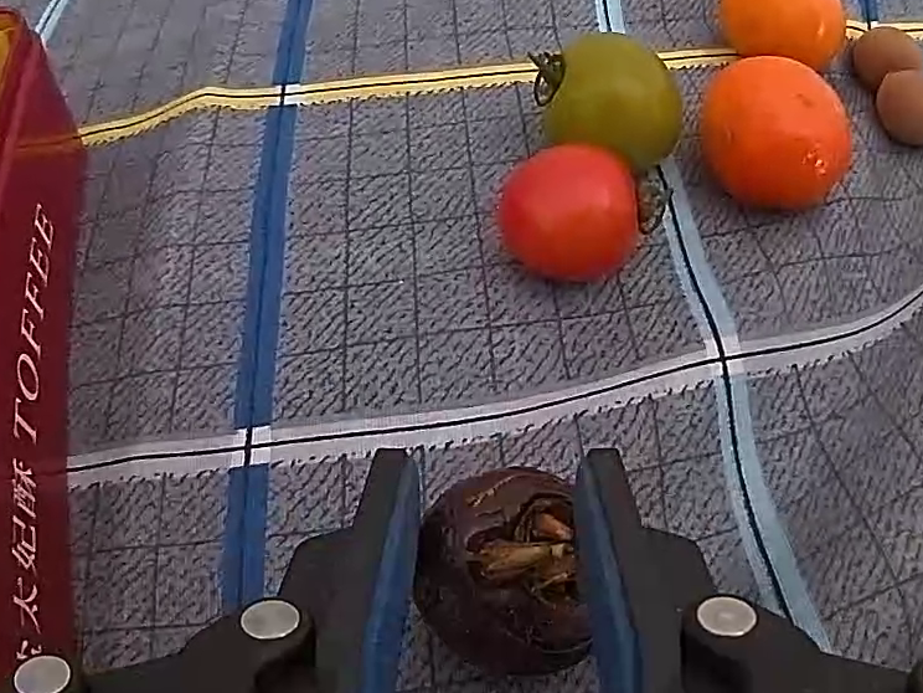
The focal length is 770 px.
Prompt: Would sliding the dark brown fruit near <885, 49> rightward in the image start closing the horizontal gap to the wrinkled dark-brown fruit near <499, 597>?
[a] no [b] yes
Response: a

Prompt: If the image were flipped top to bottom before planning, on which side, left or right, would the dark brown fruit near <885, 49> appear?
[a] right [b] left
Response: a

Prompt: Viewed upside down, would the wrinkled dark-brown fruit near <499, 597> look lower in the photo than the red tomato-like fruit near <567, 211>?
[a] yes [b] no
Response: b

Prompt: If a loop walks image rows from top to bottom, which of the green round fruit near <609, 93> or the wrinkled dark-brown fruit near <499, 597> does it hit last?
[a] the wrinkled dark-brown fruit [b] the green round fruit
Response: a

